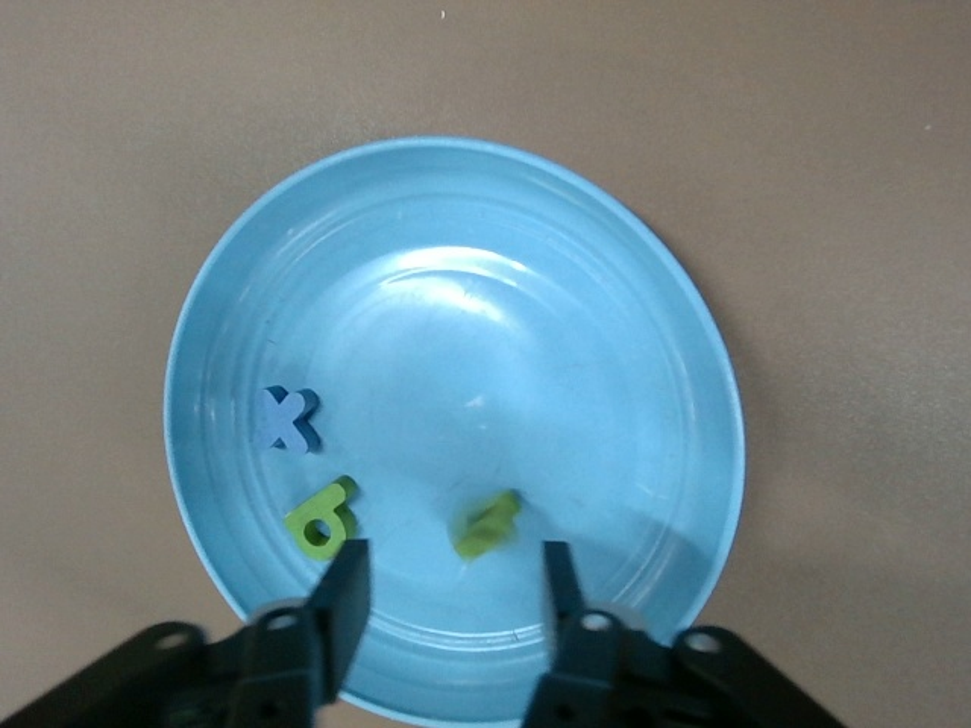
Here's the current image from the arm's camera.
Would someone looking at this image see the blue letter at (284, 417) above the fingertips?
yes
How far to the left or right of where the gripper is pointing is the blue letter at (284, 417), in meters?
0.067 m to the left
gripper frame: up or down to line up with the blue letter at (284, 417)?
up
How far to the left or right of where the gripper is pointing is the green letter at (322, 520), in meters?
0.055 m to the left
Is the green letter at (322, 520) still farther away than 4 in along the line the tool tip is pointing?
no
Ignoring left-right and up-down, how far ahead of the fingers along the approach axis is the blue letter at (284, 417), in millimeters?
61 mm
